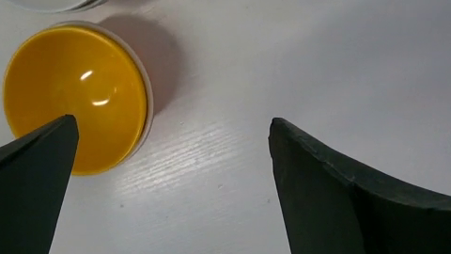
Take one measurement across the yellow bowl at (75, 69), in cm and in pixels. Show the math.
Real span ≈ 11.3 cm
Edges: (15, 53), (144, 137)
Span in the image = √((144 − 15)² + (137 − 53)²) = 154 px
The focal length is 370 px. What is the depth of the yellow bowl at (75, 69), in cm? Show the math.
Depth = focal length × real span / span in the image = 370 × 11.3 / 154 = 27.1 cm
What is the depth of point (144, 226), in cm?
35.3
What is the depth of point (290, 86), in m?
0.297
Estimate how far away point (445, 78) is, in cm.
27.1
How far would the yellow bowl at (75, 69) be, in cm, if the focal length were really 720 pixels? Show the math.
Depth = focal length × real span / span in the image = 720 × 11.3 / 154 = 52.8 cm
